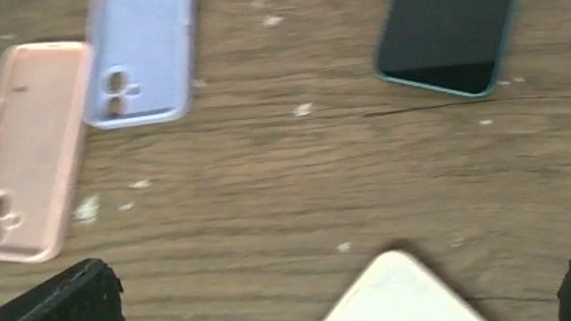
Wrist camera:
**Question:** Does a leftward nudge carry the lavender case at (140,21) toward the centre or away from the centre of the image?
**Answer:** away from the centre

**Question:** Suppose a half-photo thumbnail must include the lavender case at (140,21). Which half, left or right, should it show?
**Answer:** left

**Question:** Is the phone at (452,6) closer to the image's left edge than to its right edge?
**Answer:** no

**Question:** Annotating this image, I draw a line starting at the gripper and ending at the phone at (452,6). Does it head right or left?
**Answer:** right

